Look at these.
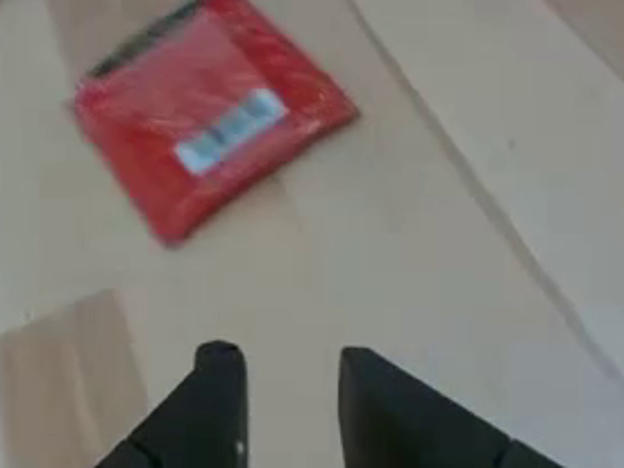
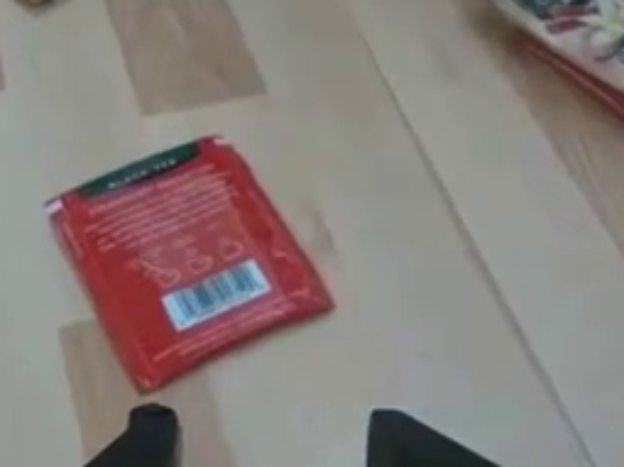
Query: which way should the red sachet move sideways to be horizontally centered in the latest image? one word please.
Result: Right.
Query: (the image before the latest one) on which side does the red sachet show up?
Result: Left.
